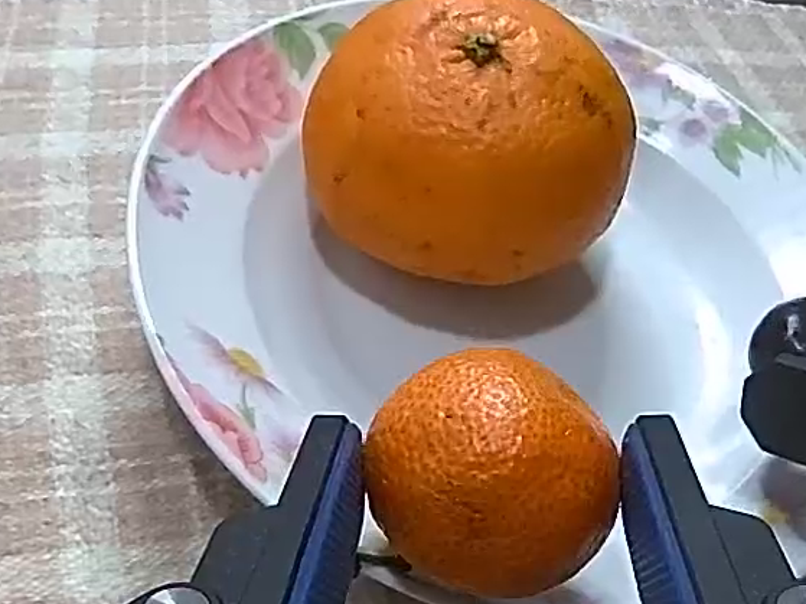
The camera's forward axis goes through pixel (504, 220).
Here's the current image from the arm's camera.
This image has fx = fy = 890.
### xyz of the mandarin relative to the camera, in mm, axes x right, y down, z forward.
(0, 33, 109)

